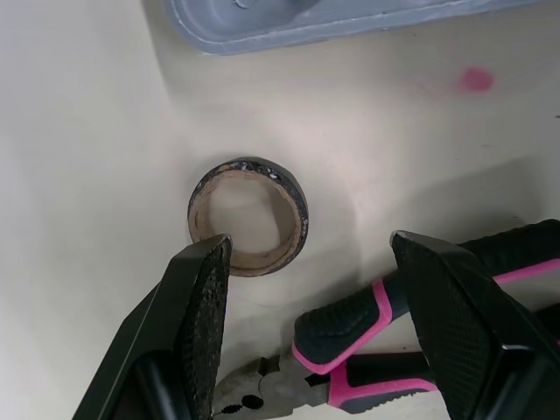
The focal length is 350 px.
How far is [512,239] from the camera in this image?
0.338ft

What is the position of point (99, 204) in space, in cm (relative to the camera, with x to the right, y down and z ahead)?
(-6.8, -0.3, 12.6)

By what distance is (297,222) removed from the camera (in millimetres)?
114

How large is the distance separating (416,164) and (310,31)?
2.03 inches

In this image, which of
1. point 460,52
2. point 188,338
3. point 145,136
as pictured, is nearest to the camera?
point 188,338

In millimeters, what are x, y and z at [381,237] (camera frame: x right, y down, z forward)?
(34, 8, 119)

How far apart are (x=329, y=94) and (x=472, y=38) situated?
0.04 meters

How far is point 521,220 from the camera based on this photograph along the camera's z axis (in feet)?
0.37

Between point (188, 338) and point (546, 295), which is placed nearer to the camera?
point (188, 338)

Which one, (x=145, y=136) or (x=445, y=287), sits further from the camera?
(x=145, y=136)

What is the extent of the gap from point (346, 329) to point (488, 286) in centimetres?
6.1

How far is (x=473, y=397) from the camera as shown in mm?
65

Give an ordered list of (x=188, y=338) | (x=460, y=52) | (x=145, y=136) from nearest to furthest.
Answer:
1. (x=188, y=338)
2. (x=460, y=52)
3. (x=145, y=136)

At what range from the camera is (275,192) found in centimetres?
11.6

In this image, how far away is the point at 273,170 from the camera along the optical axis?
111 mm

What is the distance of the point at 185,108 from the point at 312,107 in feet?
0.13

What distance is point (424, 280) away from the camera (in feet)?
0.30

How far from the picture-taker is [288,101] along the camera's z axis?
0.340 feet

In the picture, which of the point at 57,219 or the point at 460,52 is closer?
the point at 460,52

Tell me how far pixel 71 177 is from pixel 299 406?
0.417 feet

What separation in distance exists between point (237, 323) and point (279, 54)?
0.10 meters

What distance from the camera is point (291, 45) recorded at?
3.70 inches

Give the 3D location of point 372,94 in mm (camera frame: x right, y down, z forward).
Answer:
(26, -35, 100)
